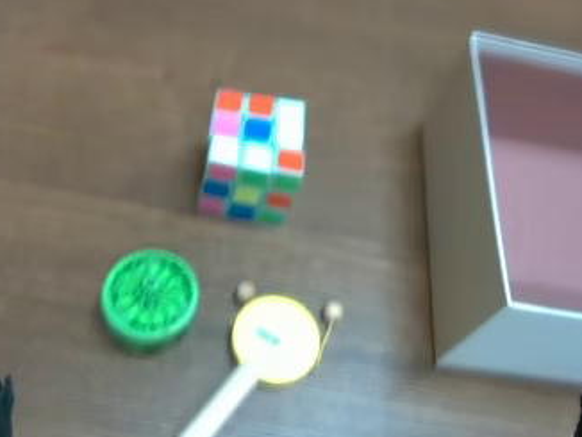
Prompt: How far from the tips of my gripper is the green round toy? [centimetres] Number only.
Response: 23.2

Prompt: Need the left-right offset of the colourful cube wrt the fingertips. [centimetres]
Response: left: 2.3

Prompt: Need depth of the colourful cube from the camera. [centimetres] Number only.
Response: 33.3

